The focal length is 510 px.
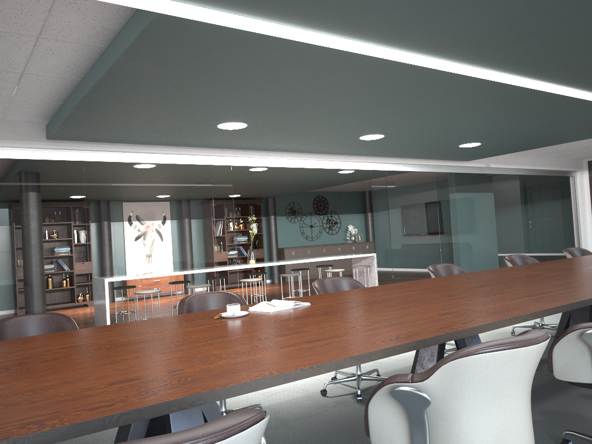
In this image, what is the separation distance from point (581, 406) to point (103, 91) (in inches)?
133

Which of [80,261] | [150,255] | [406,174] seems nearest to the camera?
[80,261]

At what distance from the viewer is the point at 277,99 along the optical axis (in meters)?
3.56

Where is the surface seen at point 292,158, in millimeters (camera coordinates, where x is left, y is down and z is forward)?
(36, -731, 5865)

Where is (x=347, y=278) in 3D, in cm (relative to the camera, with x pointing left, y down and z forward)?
(-38, 42, 374)

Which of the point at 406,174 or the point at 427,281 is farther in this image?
the point at 406,174

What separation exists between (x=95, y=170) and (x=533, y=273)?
12.4ft

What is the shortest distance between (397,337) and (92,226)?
12.1 ft

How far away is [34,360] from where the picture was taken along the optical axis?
5.72ft

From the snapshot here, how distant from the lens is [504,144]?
6.25 meters

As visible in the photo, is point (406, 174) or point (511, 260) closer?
point (511, 260)

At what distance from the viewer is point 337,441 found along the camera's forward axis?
8.70 ft

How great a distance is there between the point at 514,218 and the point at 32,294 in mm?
7154

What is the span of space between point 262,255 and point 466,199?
5416 millimetres

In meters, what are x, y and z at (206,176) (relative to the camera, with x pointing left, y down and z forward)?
(0.93, -0.47, 5.34)

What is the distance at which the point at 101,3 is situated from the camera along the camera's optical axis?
2.34m

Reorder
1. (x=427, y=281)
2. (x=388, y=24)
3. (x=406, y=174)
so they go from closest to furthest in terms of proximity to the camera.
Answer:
(x=388, y=24), (x=427, y=281), (x=406, y=174)

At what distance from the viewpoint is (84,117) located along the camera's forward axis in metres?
3.71

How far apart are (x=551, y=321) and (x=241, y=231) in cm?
778

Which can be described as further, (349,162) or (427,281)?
(349,162)

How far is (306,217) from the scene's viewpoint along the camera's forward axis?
43.4ft

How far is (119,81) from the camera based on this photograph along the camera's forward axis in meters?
2.96

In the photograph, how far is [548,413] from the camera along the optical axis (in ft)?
9.41
